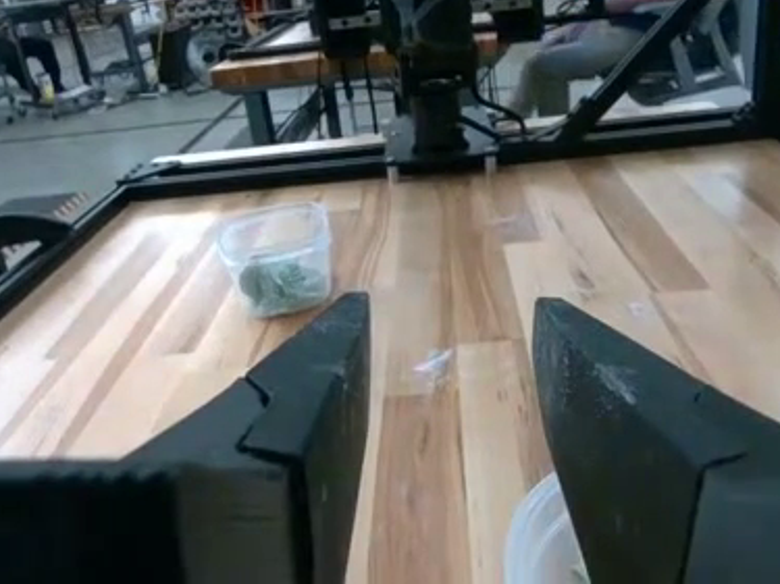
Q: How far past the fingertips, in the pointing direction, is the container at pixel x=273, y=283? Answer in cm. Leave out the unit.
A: 34.6
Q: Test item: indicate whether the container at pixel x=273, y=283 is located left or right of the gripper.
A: left
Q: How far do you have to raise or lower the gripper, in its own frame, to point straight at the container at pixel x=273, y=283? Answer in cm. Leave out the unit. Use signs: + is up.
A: -15.7
